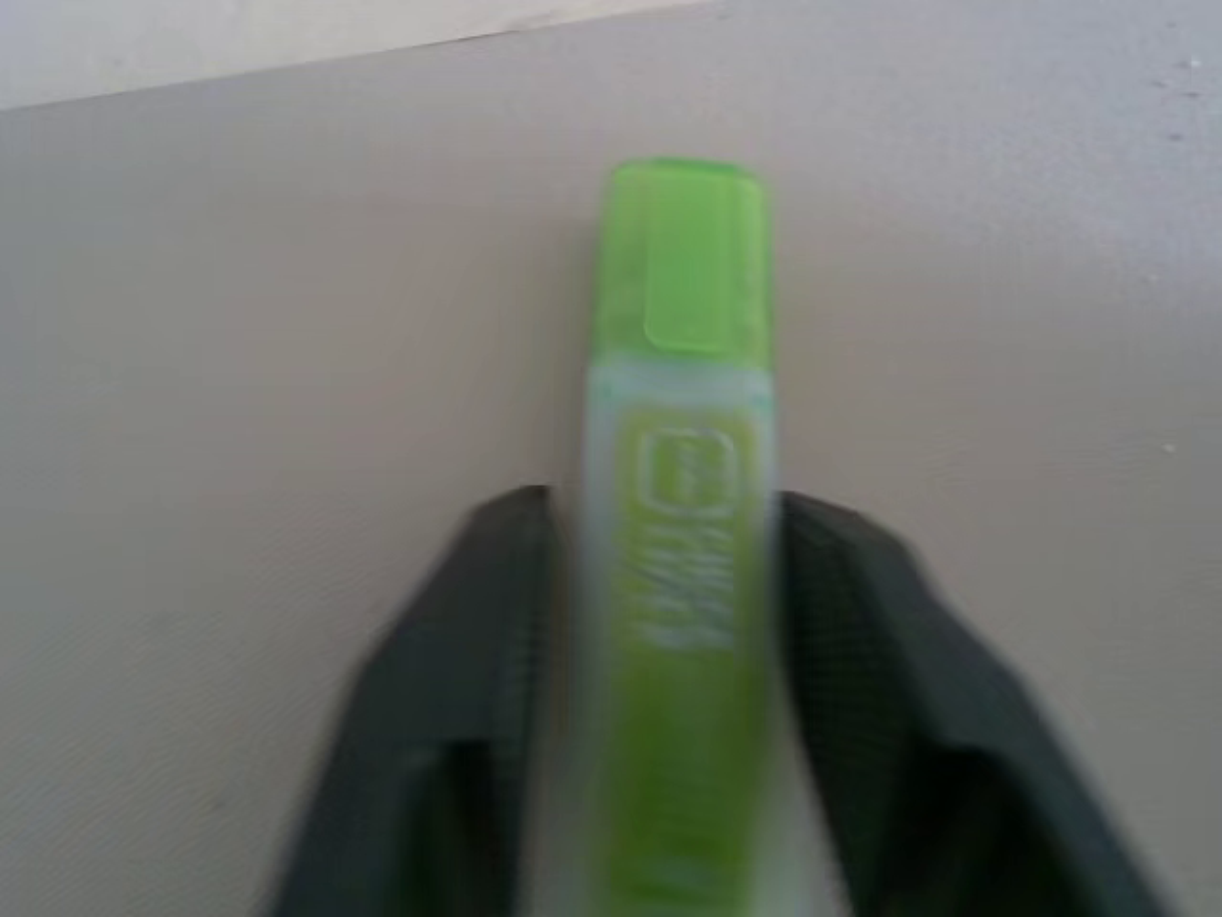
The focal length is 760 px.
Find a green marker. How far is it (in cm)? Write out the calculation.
Location: (680, 478)
Edge pixels: (581, 537), (770, 542)
Span in the image = √((770 − 581)² + (542 − 537)²) = 189 px
True span ≈ 2.3 cm
Depth = focal length × true span ÷ span in the image = 760 × 2.3 ÷ 189 = 9.2 cm
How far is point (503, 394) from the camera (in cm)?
10.1
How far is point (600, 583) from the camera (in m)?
0.09
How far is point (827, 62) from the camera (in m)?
0.14
